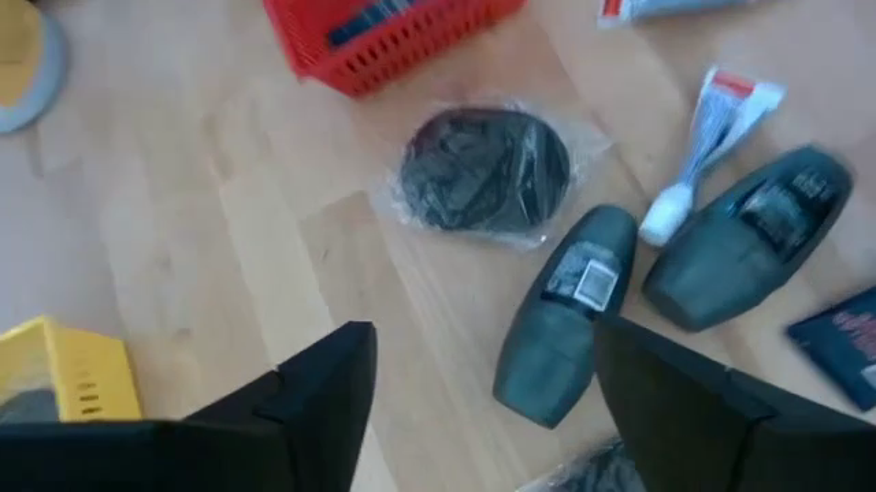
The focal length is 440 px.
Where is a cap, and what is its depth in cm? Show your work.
Position in the image: (671, 209)
Opposite edges: (646, 242), (689, 185)
Size in pixels = √((689 − 646)² + (242 − 185)²) = 71 px
True size ≈ 3.2 cm
Distance = focal length × true size ÷ size in pixels = 440 × 3.2 ÷ 71 = 19.8 cm
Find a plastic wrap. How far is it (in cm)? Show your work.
Position in the image: (497, 161)
Opposite edges: (405, 151), (577, 189)
Size in pixels = √((577 − 405)² + (189 − 151)²) = 176 px
True size ≈ 10.2 cm
Distance = focal length × true size ÷ size in pixels = 440 × 10.2 ÷ 176 = 25.5 cm
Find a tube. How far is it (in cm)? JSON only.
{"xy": [737, 97], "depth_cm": 21.7}
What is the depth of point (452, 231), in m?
0.253
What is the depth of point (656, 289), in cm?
20.1
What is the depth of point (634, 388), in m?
0.087
